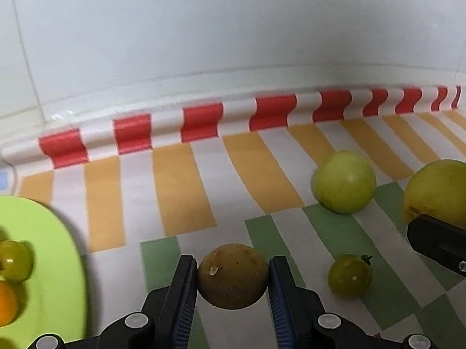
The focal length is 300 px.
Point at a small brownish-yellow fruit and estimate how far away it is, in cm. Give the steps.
Pixel: (233, 282)
Opposite edges: (233, 243), (233, 310)
Size in the image = 310 - 243 = 67 px
Actual size ≈ 2.6 cm
Distance = focal length × actual size / size in the image = 300 × 2.6 / 67 = 11.6 cm
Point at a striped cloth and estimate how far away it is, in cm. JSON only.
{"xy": [186, 188], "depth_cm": 24.9}
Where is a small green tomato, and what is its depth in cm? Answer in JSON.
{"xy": [350, 275], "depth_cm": 16.9}
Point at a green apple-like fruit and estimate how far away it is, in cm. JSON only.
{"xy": [343, 182], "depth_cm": 21.5}
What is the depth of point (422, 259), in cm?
19.9
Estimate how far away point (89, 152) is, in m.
0.267
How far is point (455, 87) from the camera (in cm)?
37.3
